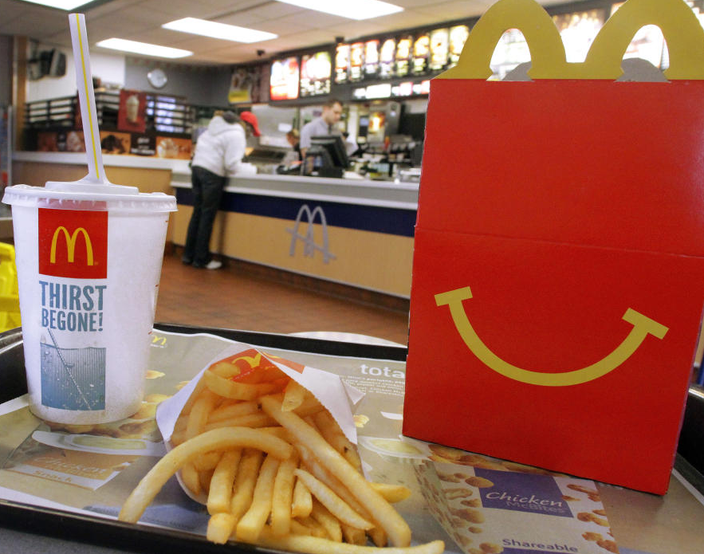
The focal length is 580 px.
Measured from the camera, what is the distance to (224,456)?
23.6 inches

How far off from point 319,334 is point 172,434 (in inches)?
24.5

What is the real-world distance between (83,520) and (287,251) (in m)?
5.24

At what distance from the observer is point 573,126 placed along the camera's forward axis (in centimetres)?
68

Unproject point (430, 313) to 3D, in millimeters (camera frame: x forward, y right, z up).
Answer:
(774, 106, -49)

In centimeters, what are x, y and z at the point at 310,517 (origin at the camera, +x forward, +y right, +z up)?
(56, -4, -23)

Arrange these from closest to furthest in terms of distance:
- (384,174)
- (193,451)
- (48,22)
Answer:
(193,451) → (384,174) → (48,22)

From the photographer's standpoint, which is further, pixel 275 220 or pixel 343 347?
pixel 275 220

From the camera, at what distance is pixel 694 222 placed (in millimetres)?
635

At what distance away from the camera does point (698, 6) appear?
522cm

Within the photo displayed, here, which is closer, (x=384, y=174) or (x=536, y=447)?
(x=536, y=447)

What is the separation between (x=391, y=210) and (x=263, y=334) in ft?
12.1

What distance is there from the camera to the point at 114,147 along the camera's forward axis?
286 inches

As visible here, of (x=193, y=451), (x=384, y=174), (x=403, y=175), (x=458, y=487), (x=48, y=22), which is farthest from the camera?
(x=48, y=22)

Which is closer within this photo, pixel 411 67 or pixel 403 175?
pixel 403 175

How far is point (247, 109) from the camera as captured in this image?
11.7 m

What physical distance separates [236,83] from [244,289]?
756 centimetres

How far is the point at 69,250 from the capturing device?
2.41ft

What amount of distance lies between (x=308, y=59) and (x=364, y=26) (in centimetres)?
173

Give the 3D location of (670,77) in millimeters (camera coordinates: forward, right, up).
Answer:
(635, 353, 220)

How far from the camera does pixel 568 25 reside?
6096 millimetres

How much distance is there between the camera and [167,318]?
391cm

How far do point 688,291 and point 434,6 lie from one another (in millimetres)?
6897
